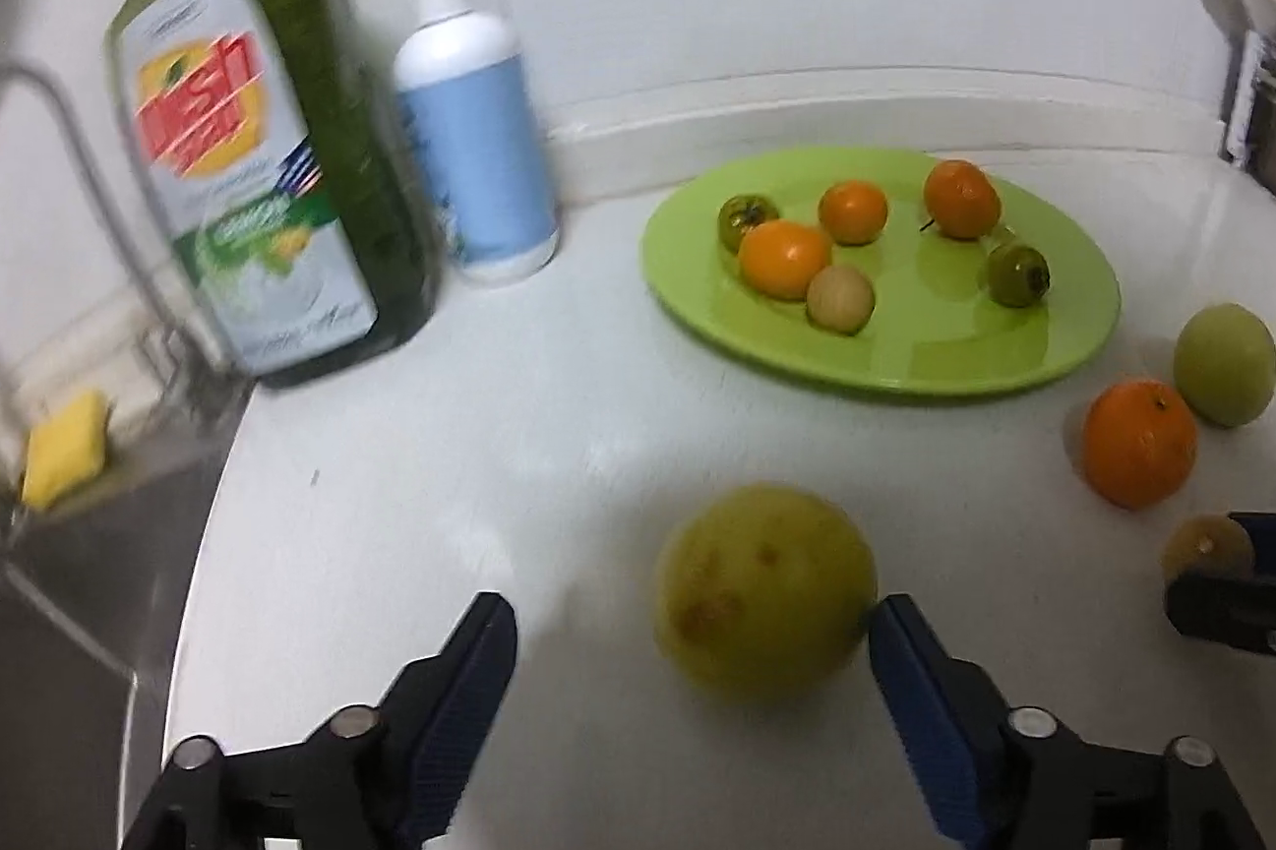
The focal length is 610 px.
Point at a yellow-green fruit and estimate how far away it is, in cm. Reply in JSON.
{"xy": [767, 583], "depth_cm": 11.0}
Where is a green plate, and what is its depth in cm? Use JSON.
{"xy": [937, 334], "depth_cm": 21.9}
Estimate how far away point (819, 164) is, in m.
0.317
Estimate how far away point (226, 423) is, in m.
0.258
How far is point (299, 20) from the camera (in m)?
0.149
